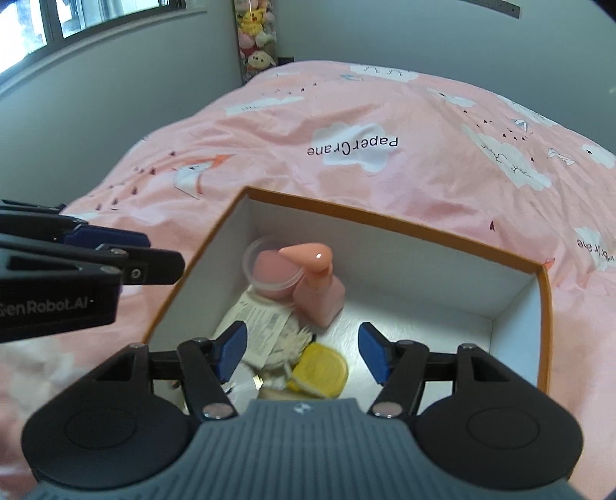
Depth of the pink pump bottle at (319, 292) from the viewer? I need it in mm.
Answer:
Approx. 263 mm.
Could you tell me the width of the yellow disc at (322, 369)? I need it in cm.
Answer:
Approx. 5.0 cm.
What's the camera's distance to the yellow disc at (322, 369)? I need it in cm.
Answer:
Approx. 25.9 cm.
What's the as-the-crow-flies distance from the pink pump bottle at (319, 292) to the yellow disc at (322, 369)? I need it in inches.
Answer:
Approx. 2.9 in.
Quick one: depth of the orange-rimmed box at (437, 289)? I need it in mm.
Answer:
Approx. 282 mm.
